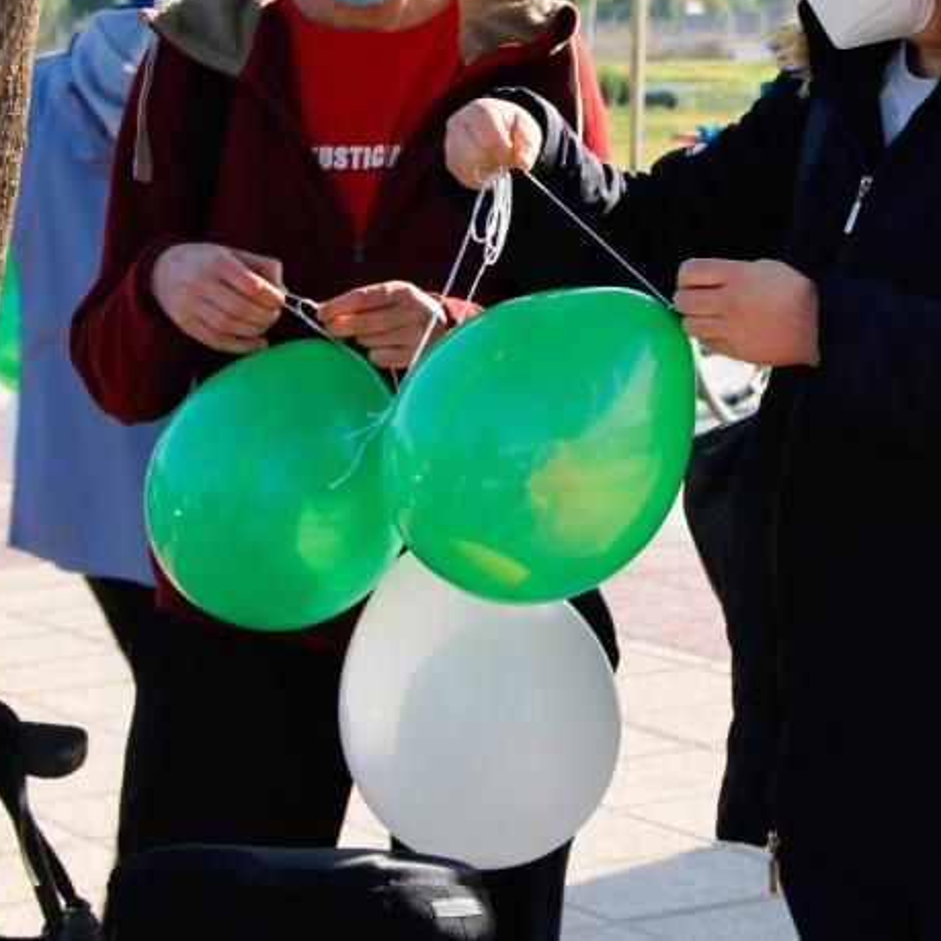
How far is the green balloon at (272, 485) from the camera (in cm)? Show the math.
Endpoints: (285, 341), (285, 632)
Physical span ≈ 30.9 cm
Span in the image = 632 − 341 = 291 px
Focal length ≈ 2530 px
Distance from the camera = focal length × physical span / span in the image = 2530 × 30.9 / 291 = 268.6 cm
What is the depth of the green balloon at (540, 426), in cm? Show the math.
Endpoints: (540, 292), (540, 602)
Physical span ≈ 29.1 cm
Span in the image = 602 − 292 = 310 px
Distance from the camera = focal length × physical span / span in the image = 2530 × 29.1 / 310 = 237.5 cm
